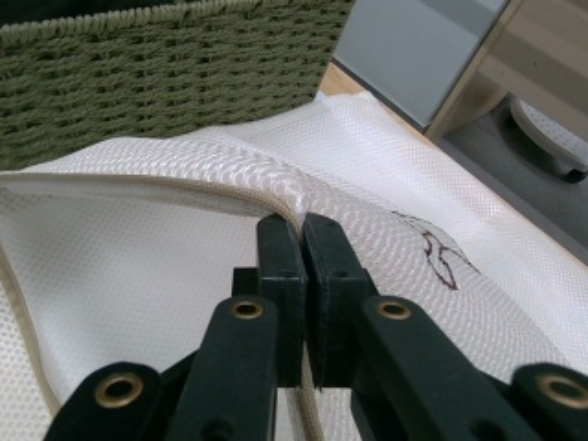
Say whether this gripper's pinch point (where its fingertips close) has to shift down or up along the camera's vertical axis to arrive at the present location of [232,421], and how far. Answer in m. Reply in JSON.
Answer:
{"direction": "down", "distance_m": 0.018}

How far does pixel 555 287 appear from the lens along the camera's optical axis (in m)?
0.34

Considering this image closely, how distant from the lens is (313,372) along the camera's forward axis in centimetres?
8.4

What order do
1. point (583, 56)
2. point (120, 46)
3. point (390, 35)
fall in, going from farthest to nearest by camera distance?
point (390, 35), point (583, 56), point (120, 46)

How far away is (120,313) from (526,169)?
5.561 ft

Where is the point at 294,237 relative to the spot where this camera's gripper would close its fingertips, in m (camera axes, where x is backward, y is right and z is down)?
(0.012, 0.001, -0.002)

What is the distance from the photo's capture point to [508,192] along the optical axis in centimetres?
146.9

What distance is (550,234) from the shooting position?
4.548 feet

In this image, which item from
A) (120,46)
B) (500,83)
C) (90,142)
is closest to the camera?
(120,46)

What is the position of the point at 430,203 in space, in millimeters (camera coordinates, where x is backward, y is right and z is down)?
(-361, 119, -15)

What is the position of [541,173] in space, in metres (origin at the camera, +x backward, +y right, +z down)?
(-1.593, 0.933, -0.179)

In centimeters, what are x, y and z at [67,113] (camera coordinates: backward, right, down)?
(-22.5, -13.5, -6.4)

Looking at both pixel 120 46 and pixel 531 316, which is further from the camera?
pixel 531 316

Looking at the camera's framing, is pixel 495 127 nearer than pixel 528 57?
No

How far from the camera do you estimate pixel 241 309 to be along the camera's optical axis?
72 millimetres

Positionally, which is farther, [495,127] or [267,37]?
[495,127]

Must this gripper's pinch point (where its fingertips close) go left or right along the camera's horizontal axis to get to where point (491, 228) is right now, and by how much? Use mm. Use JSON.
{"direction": "right", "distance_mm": 171}

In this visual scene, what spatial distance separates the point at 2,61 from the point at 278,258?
0.19 m

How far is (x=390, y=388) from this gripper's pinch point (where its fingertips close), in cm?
5.8

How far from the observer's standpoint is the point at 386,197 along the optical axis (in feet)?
1.15

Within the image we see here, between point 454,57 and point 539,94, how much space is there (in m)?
0.27

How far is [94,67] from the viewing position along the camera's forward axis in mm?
218

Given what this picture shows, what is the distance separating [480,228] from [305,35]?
0.721ft

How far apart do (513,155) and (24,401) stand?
1.77m

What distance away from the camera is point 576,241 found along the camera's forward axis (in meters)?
1.40

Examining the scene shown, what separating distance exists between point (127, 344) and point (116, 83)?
0.507 ft

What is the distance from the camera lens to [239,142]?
1.099ft
